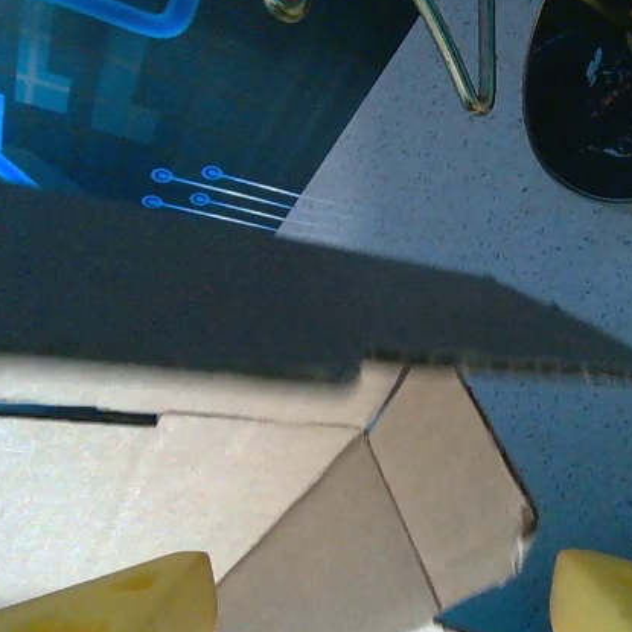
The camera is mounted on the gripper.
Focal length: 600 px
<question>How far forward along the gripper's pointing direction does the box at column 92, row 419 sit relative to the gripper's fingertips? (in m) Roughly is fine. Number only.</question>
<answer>0.04</answer>
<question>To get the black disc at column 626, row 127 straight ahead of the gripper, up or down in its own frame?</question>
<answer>up</answer>
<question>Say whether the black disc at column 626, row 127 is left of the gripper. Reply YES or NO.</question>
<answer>NO</answer>
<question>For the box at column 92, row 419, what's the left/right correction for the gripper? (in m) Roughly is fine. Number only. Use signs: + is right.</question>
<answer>-0.06</answer>
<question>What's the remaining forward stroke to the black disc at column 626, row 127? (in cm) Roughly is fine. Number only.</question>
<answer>20</answer>
